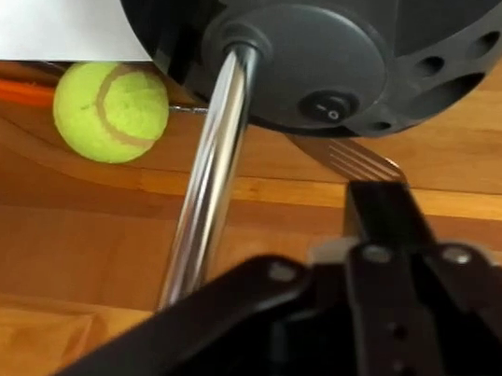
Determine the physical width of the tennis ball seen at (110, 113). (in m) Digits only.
0.063
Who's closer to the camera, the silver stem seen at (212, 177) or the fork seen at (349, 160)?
silver stem
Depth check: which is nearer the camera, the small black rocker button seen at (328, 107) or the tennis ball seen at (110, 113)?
small black rocker button
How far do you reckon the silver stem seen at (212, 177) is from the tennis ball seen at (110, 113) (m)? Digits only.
0.166
